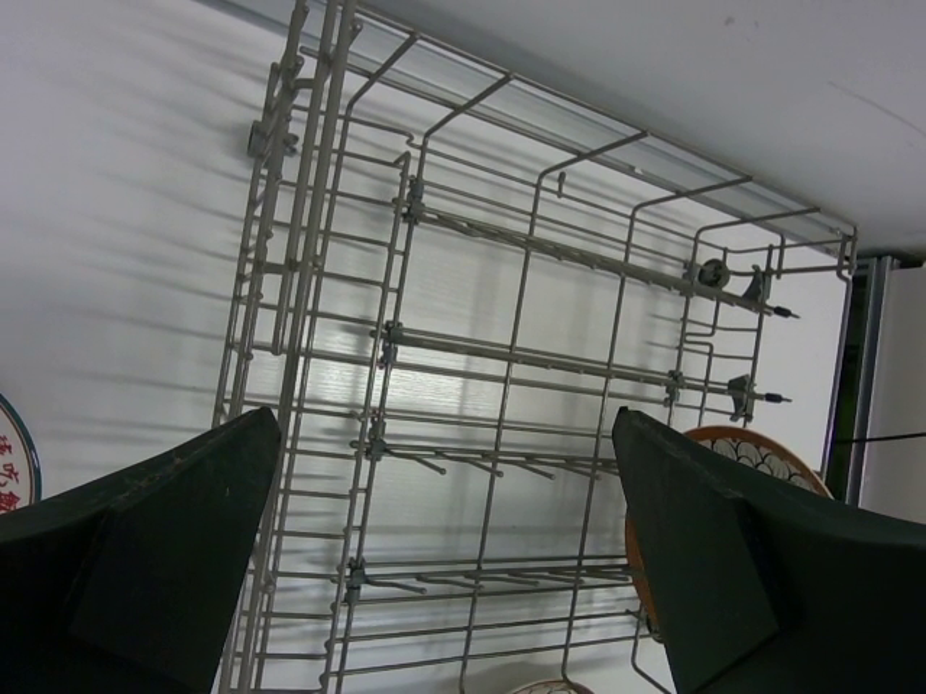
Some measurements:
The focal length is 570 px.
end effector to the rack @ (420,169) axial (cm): 32.7
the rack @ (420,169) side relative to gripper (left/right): left
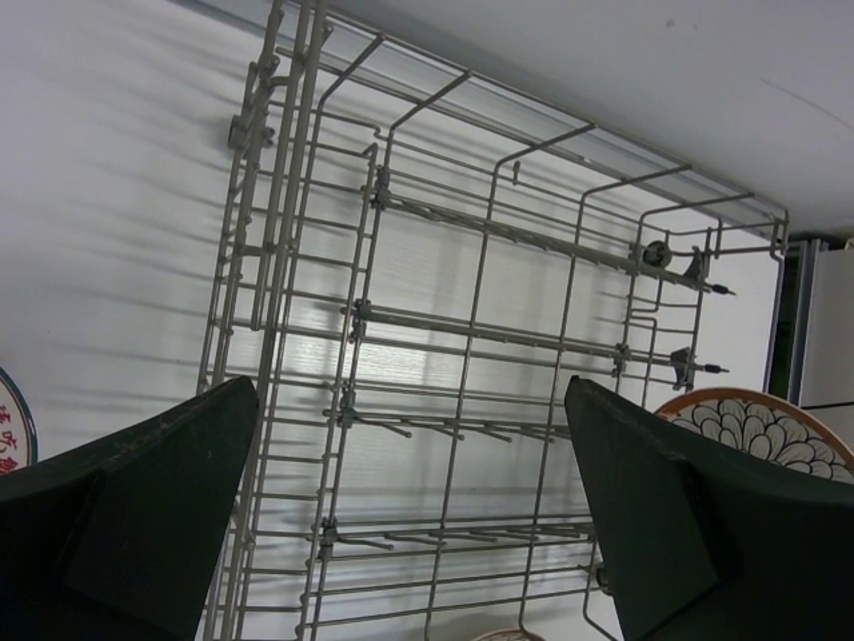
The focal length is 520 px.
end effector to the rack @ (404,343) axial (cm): 21.7
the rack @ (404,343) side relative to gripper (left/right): left
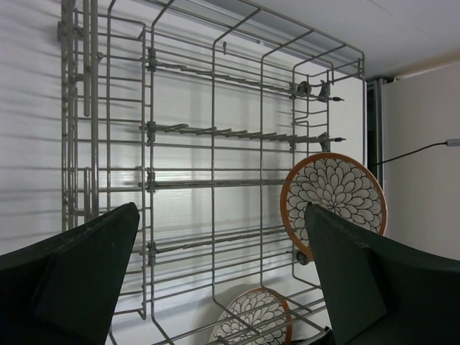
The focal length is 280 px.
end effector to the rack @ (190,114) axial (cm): 31.8
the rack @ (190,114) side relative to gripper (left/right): left
